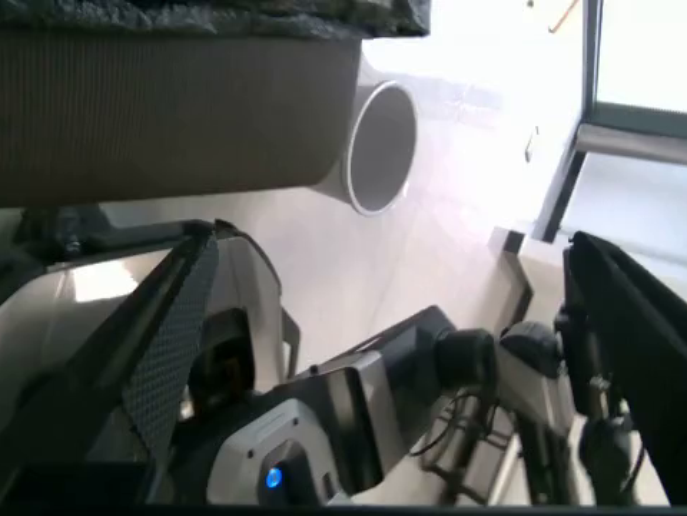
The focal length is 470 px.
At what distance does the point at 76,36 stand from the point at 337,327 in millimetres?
1219

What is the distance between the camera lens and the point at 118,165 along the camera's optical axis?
201mm

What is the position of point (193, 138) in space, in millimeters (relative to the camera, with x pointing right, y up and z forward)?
(-71, 57, 224)

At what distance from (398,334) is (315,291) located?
24.46 inches

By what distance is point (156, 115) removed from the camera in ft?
0.669

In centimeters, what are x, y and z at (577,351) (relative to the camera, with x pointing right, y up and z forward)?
(29.8, -12.0, 58.5)

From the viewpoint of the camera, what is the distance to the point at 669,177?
2930 millimetres

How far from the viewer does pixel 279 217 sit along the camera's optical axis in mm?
1064

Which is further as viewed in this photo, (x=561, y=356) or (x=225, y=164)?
(x=561, y=356)

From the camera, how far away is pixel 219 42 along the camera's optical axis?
21.2 centimetres

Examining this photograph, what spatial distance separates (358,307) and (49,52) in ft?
4.209

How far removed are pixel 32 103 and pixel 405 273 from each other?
1.482m

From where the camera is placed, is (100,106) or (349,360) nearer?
(100,106)

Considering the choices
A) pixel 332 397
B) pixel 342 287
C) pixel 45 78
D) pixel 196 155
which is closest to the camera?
pixel 45 78

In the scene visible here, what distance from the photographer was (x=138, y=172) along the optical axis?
21.0cm

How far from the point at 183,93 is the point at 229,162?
4.7cm

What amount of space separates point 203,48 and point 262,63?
0.038m

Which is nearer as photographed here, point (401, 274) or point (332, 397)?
point (332, 397)

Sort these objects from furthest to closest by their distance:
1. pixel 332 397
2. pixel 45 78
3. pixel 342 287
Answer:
pixel 342 287, pixel 332 397, pixel 45 78

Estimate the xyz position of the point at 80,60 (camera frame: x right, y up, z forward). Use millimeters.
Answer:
(-94, 71, 170)

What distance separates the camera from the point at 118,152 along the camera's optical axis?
198 mm

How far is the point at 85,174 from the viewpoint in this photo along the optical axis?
19.1cm

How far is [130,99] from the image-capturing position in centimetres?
19.1
